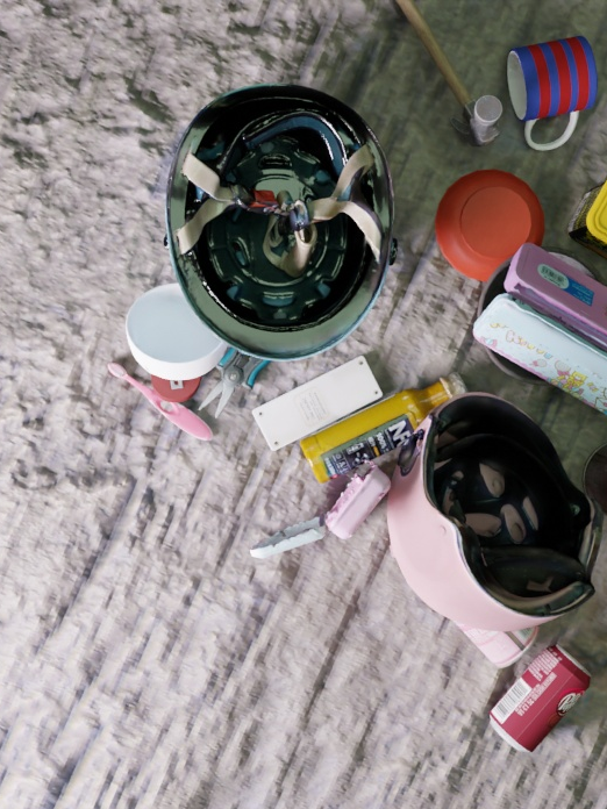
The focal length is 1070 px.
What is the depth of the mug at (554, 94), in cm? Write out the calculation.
Edge pixels: (553, 39), (553, 149)
True size ~ 11.7 cm
Size in the image = 149 - 39 = 110 px
Depth = focal length * true size / size in the image = 1070 * 11.7 / 110 = 113.8 cm
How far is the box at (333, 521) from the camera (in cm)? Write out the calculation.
Edge pixels: (259, 558), (381, 469)
True size ~ 15.3 cm
Size in the image = sqrt((381 - 259)**2 + (558 - 469)**2) = 151 px
Depth = focal length * true size / size in the image = 1070 * 15.3 / 151 = 108.4 cm
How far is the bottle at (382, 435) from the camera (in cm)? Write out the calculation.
Edge pixels: (308, 464), (465, 385)
True size ~ 18.9 cm
Size in the image = sqrt((465 - 308)**2 + (464 - 385)**2) = 176 px
Depth = focal length * true size / size in the image = 1070 * 18.9 / 176 = 114.9 cm
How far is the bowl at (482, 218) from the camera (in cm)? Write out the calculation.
Edge pixels: (487, 169), (487, 280)
True size ~ 12.0 cm
Size in the image = 280 - 169 = 111 px
Depth = focal length * true size / size in the image = 1070 * 12.0 / 111 = 115.7 cm
